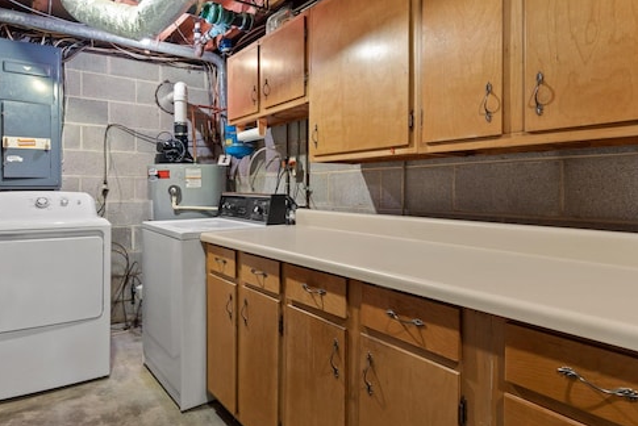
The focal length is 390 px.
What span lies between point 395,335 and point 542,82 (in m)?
0.86

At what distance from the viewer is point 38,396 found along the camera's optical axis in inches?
86.4

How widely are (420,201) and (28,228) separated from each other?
2133 mm

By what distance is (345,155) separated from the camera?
1857 mm

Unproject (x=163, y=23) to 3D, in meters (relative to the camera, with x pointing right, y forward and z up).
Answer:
(-0.90, 2.13, 1.10)

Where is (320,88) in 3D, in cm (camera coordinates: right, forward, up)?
(0, 195, 63)

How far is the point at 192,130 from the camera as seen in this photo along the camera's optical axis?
326 cm

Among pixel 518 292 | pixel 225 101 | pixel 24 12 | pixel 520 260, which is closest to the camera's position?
pixel 518 292

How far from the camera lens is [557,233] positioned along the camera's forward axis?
1343 mm

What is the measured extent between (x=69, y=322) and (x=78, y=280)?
0.25 m

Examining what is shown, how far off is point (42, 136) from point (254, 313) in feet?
7.01

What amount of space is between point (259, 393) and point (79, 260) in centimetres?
142

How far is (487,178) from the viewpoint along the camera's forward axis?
1659 millimetres

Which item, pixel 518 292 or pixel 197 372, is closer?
pixel 518 292

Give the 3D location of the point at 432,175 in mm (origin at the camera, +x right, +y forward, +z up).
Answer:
(513, 1859, 177)

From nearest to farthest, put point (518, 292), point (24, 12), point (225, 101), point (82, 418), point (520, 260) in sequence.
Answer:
point (518, 292), point (520, 260), point (82, 418), point (24, 12), point (225, 101)

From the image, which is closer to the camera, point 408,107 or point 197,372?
point 408,107

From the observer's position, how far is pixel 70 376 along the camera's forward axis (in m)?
2.29

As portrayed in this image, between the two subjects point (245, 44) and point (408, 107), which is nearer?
point (408, 107)

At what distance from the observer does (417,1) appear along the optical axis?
1498 millimetres

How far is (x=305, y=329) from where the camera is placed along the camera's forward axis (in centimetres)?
145

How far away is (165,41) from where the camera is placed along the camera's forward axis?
3160mm

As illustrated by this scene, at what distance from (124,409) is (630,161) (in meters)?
2.48
